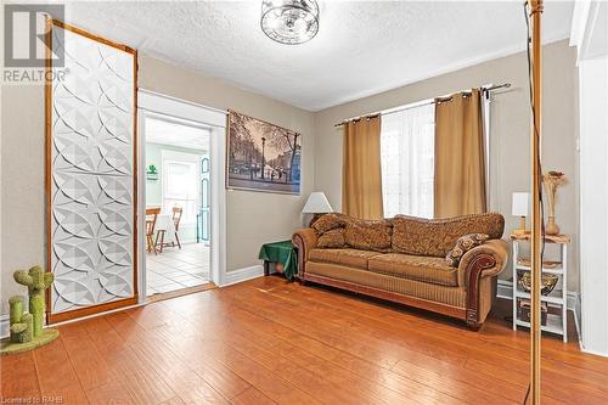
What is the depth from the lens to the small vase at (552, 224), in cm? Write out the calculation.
Edges: (552, 216), (552, 235)
Physical size across the line of sight ≈ 16.6 cm
Apparent size = 235 − 216 = 19 px
Focal length ≈ 280 px
Depth = focal length × physical size / apparent size = 280 × 16.6 / 19 = 244.6 cm
